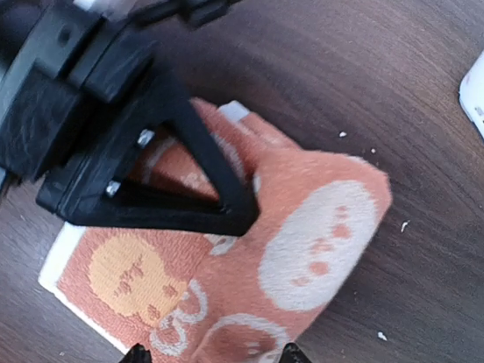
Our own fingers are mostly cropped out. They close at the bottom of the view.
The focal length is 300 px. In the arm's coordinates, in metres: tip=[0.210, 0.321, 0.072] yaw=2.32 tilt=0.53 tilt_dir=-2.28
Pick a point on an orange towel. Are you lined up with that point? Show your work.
Orange towel: at (216, 304)
Spot straight below the gripper: (216, 346)
Gap right in the picture ~ -0.001 m
Gap up in the picture ~ 0.014 m
Picture right, in the arm's axes = (cos(yaw), sin(yaw)) = (cos(2.32), sin(2.32)) = (-0.681, 0.732)
Picture up, in the arm's axes = (-sin(yaw), cos(yaw)) = (-0.732, -0.681)
Move = gap right * picture right + gap up * picture up = -0.001 * (-0.681, 0.732) + 0.014 * (-0.732, -0.681) = (-0.010, -0.010) m
Target = tip + move = (0.210, 0.321) + (-0.010, -0.010) = (0.200, 0.311) m
Distance to move = sqrt((-0.010)**2 + (-0.010)**2) = 0.014 m
Lined up (within 0.02 m)? 0.014 < 0.02, so yes
